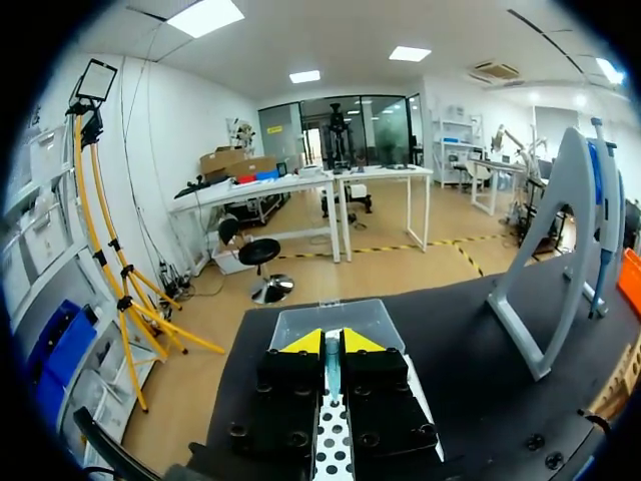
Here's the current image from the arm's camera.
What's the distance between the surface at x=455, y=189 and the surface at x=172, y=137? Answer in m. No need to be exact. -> 4.8
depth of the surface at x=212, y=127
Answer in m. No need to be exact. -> 2.6
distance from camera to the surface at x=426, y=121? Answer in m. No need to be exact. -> 3.7
